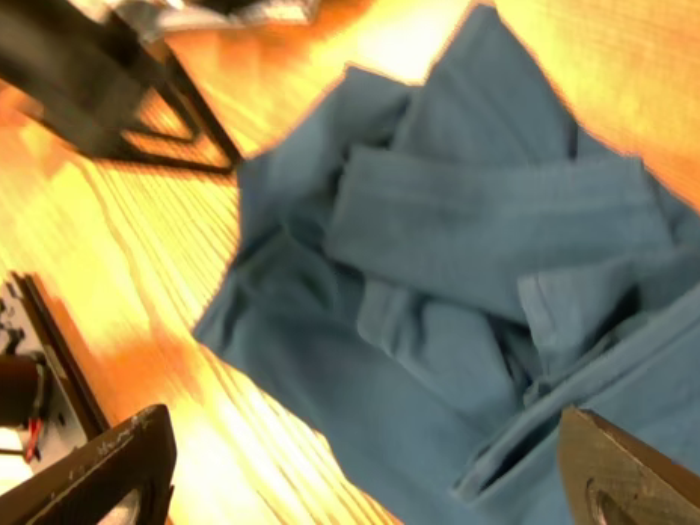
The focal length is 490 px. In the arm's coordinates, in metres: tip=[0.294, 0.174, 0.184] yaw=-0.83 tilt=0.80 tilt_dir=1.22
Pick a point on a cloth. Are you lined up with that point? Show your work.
Cloth: pixel (477, 282)
Spot straight below the gripper: (522, 402)
Offset right in the picture ≈ -0.020 m
Offset up in the picture ≈ 0.061 m
Picture right, in the arm's axes = (cos(yaw), sin(yaw)) = (cos(-0.83), sin(-0.83)) = (0.675, -0.738)
Picture up, in the arm's axes = (-sin(yaw), cos(yaw)) = (0.738, 0.675)
Move = offset right · picture right + offset up · picture up = -0.020 · (0.675, -0.738) + 0.061 · (0.738, 0.675) = (0.032, 0.056) m
Goal = tip + move = (0.294, 0.174) + (0.032, 0.056) = (0.326, 0.230) m
Length of the move = √(0.032² + 0.056²) = 0.064 m
Lined up (within 0.02 m)? 0.064 ≥ 0.02, so no
